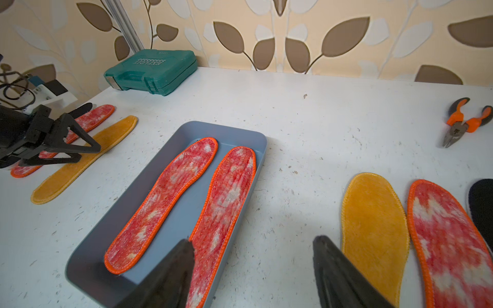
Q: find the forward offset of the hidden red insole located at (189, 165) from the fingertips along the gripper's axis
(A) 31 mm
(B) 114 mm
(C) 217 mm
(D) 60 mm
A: C
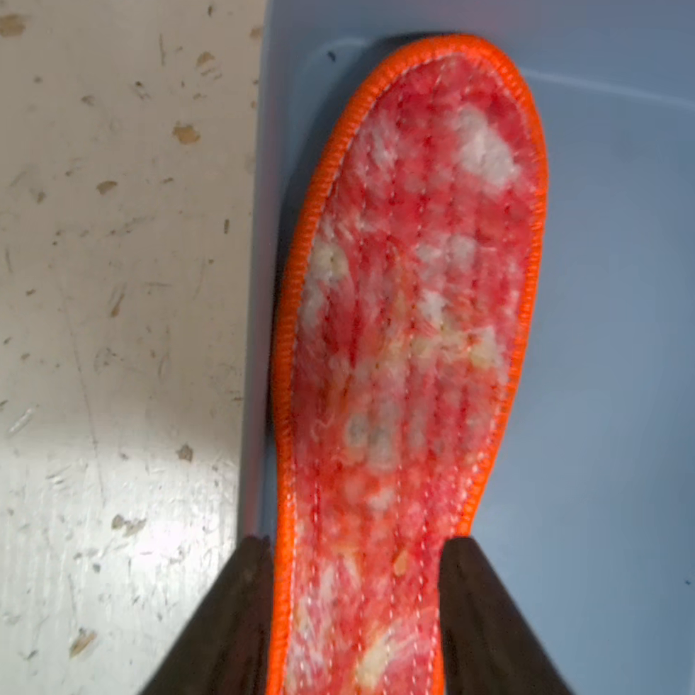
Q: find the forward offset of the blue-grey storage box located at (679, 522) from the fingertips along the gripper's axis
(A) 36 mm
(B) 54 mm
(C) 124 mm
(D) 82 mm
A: B
